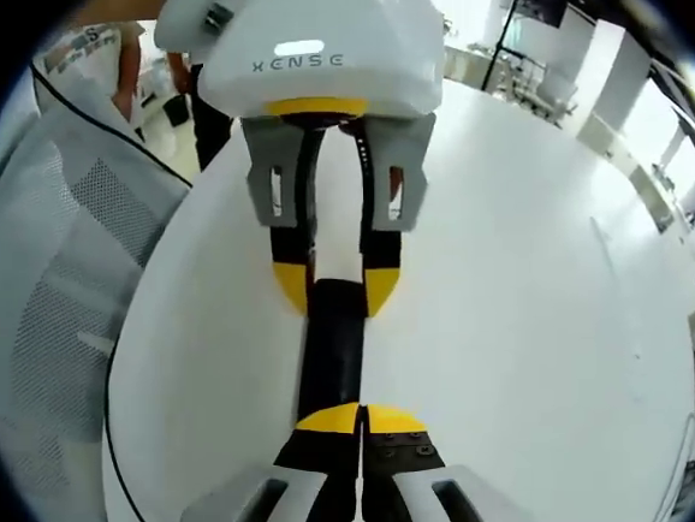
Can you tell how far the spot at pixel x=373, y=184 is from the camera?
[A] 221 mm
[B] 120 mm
B
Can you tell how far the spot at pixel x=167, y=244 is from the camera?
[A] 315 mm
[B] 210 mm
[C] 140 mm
B
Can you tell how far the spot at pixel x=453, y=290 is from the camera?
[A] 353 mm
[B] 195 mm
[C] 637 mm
B
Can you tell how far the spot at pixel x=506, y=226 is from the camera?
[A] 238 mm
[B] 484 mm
A
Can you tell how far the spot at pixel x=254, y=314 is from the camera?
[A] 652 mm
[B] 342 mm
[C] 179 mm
C
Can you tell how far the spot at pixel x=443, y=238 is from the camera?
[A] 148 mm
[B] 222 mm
B
